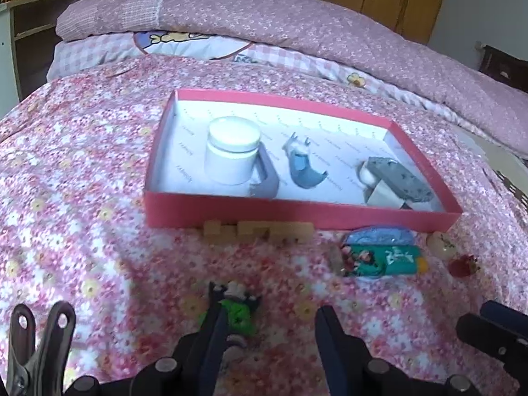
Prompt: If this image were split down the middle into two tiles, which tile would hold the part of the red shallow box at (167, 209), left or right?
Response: Left

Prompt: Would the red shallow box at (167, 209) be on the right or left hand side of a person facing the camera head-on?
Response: Right

